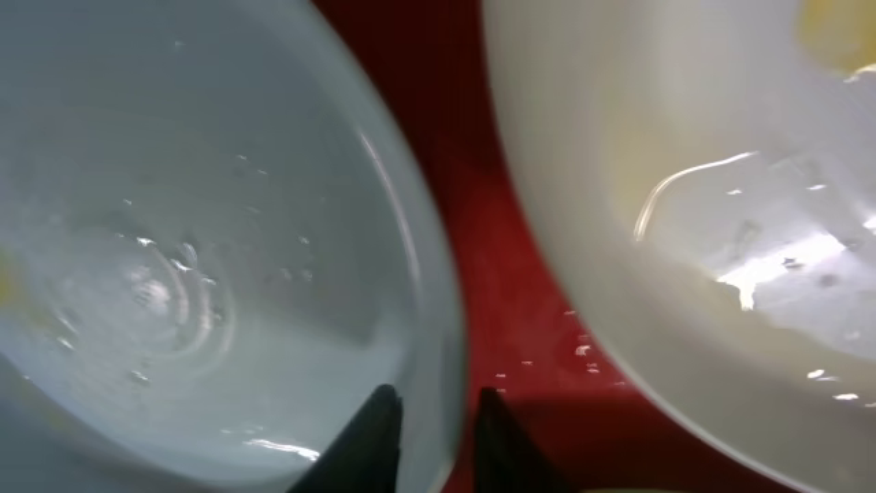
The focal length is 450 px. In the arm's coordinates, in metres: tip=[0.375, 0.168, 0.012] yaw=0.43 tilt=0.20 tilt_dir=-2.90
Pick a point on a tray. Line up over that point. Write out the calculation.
Tray: pixel (507, 274)
Going straight down, the gripper lands at: (446, 362)
Error right in the image ≈ 0.013 m
Error up in the image ≈ 0.025 m
Image right, in the arm's axes = (cos(yaw), sin(yaw)) = (cos(0.43), sin(0.43)) = (0.909, 0.417)
Image up, in the arm's axes = (-sin(yaw), cos(yaw)) = (-0.417, 0.909)
Move = error right × image right + error up × image up = 0.013 × (0.909, 0.417) + 0.025 × (-0.417, 0.909) = (0.001, 0.028) m
Goal = tip + move = (0.375, 0.168) + (0.001, 0.028) = (0.376, 0.196) m
Length of the move = √(0.001² + 0.028²) = 0.028 m
Lined up before the move (within 0.02 m)? 0.028 ≥ 0.02, so no
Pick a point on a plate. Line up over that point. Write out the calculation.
Plate: pixel (179, 247)
Going straight down, the gripper lands at: (446, 362)
Error right in the image ≈ -0.069 m
Error up in the image ≈ 0.024 m
Image right, in the arm's axes = (cos(yaw), sin(yaw)) = (cos(0.43), sin(0.43)) = (0.909, 0.417)
Image up, in the arm's axes = (-sin(yaw), cos(yaw)) = (-0.417, 0.909)
Move = error right × image right + error up × image up = -0.069 × (0.909, 0.417) + 0.024 × (-0.417, 0.909) = (-0.073, -0.007) m
Goal = tip + move = (0.375, 0.168) + (-0.073, -0.007) = (0.302, 0.161) m
Length of the move = √((-0.073)² + (-0.007)²) = 0.073 m
Lined up before the move (within 0.02 m)? 0.073 ≥ 0.02, so no
